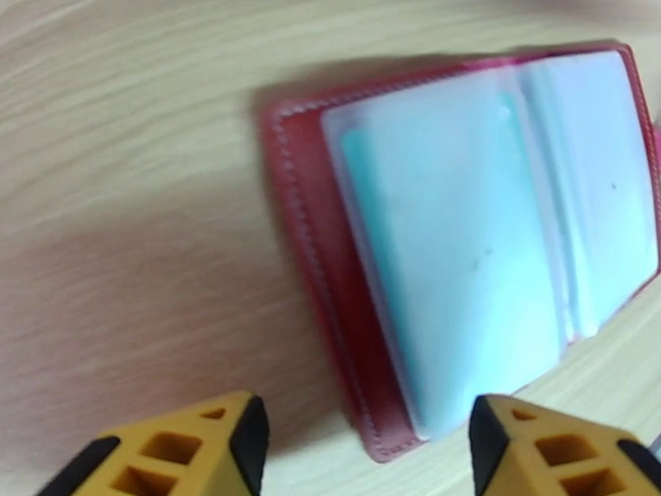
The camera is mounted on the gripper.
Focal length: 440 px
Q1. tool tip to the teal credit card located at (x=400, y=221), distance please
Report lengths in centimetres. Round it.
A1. 5 cm

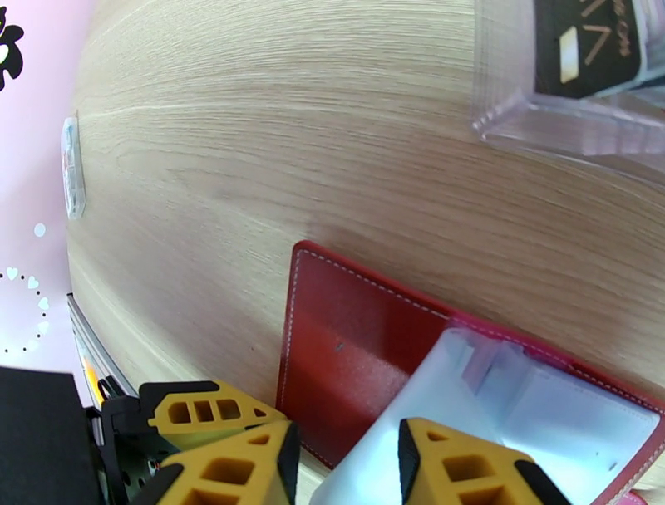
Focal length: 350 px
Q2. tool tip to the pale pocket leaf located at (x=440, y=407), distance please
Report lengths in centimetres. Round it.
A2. 3 cm

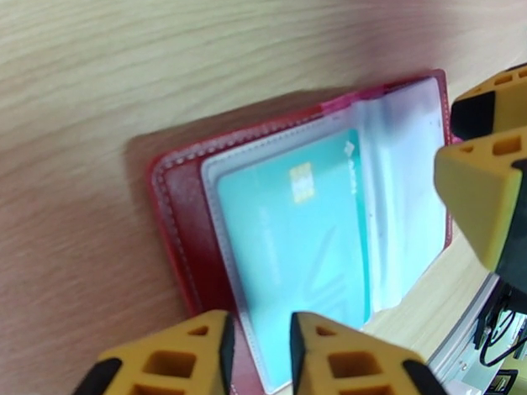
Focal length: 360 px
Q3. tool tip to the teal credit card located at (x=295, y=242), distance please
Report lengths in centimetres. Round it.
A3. 3 cm

